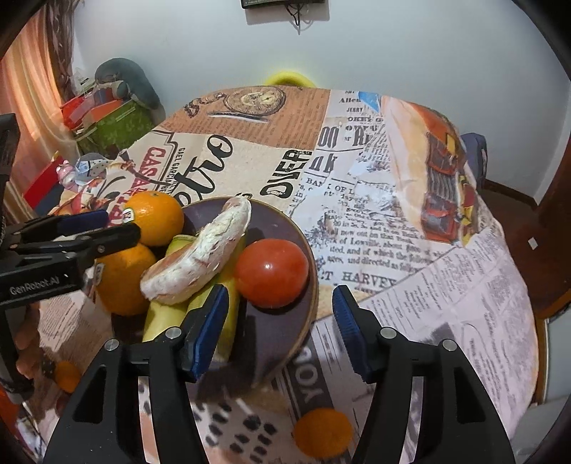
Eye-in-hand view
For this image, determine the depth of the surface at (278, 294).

0.135 m

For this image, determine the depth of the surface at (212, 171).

0.316 m

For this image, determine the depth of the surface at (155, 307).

0.137 m

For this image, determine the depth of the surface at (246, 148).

0.340 m

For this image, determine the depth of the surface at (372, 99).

0.349 m

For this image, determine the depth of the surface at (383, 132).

0.297 m

